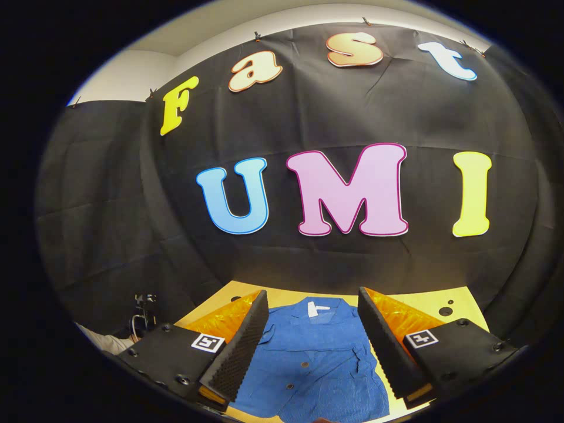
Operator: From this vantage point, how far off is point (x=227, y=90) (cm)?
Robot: 61.2 cm
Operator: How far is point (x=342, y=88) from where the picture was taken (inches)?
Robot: 18.1 in
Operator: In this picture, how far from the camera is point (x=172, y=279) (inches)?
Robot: 33.0 in
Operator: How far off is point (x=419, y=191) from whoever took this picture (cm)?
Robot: 45.1 cm
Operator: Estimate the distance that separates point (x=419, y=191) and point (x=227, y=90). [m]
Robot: 0.846 m
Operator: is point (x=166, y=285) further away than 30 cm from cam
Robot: yes
